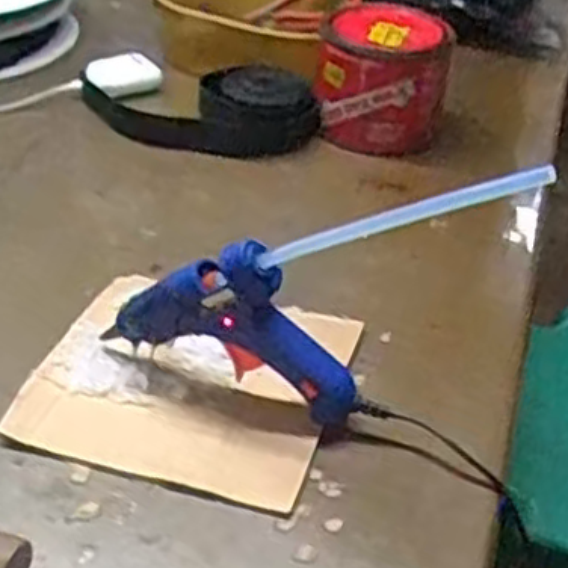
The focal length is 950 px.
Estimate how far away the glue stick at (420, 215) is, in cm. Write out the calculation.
Edge pixels: (257, 260), (556, 172)
True size ≈ 13.6 cm
Size in pixels = √((556 − 257)² + (260 − 172)²) = 312 px
Depth = focal length × true size / size in pixels = 950 × 13.6 / 312 = 41.4 cm
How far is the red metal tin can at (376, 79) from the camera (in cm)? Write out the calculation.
Edge pixels: (384, 3), (384, 157)
True size ≈ 12.3 cm
Size in pixels = 157 − 3 = 154 px
Depth = focal length × true size / size in pixels = 950 × 12.3 / 154 = 75.9 cm
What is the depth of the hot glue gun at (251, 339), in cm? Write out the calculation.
Edge pixels: (123, 305), (368, 407)
True size ≈ 13.7 cm
Size in pixels = √((368 − 123)² + (407 − 305)²) = 265 px
Depth = focal length × true size / size in pixels = 950 × 13.7 / 265 = 49.1 cm
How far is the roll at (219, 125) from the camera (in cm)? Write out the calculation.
Edge pixels: (87, 107), (319, 107)
True size ≈ 18.4 cm
Size in pixels = 319 − 87 = 232 px
Depth = focal length × true size / size in pixels = 950 × 18.4 / 232 = 75.3 cm
